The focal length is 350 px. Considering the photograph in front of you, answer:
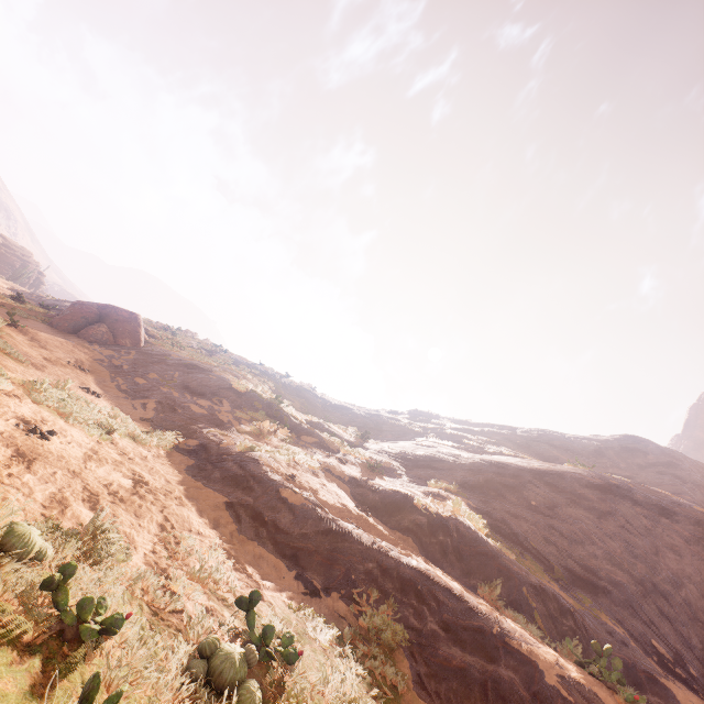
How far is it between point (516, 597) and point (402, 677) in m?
4.58

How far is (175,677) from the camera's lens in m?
2.69

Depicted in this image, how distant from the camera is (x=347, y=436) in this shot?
62.0 ft

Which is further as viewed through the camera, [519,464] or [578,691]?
[519,464]

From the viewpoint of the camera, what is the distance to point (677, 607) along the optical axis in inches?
398

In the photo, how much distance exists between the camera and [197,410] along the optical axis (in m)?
12.6

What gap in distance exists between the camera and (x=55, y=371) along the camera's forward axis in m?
10.3

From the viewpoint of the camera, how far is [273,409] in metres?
16.0

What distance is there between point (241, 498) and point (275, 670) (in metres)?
4.18

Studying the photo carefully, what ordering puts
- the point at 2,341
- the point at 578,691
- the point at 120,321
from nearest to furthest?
the point at 578,691
the point at 2,341
the point at 120,321

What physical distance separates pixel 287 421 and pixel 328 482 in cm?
571

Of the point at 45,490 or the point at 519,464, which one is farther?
the point at 519,464

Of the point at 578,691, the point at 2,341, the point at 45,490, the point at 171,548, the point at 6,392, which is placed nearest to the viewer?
the point at 45,490

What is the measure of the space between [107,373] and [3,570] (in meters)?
12.7

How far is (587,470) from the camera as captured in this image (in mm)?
16656

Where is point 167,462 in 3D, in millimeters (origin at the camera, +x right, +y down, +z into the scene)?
(-4147, 2488, 7922)

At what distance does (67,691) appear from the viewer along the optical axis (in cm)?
204

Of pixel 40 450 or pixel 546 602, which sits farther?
pixel 546 602

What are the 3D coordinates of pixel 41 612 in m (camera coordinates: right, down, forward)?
(-2.09, 1.75, 2.37)

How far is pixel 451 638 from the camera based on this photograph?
5.22m

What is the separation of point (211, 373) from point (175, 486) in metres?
11.6

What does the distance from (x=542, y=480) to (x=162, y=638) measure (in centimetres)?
1534

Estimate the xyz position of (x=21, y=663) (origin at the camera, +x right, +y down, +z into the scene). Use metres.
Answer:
(-1.91, 1.81, 2.04)
